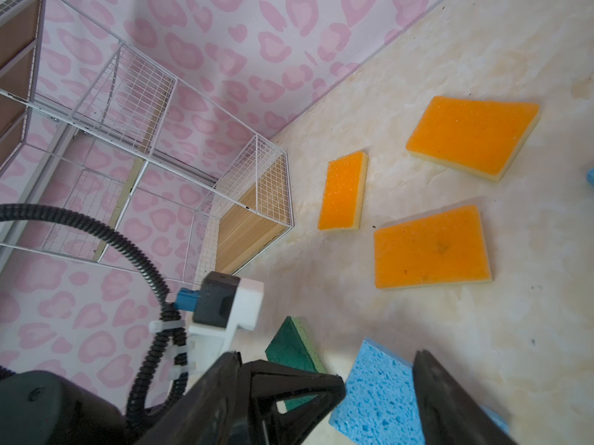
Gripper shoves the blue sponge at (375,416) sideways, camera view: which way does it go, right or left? right
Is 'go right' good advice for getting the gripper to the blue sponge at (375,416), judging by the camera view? yes
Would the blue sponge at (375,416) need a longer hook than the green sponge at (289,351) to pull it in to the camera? no
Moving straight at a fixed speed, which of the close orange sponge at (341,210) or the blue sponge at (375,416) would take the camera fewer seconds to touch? the blue sponge
